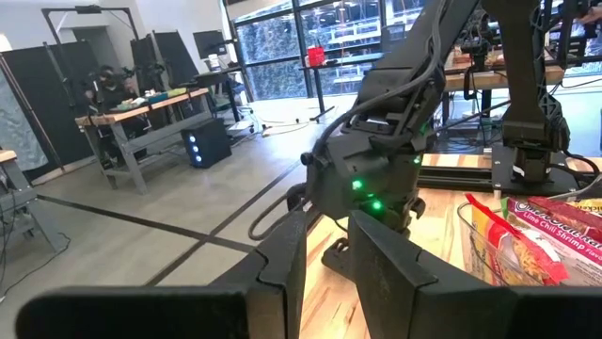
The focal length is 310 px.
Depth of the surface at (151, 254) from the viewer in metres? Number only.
2.15
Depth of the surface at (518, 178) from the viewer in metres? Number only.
0.56
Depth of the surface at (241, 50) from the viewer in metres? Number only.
5.27
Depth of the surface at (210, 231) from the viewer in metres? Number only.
2.31
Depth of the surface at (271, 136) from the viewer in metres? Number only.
4.47
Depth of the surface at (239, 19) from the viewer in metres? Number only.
5.10
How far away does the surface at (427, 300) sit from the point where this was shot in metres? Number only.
0.05
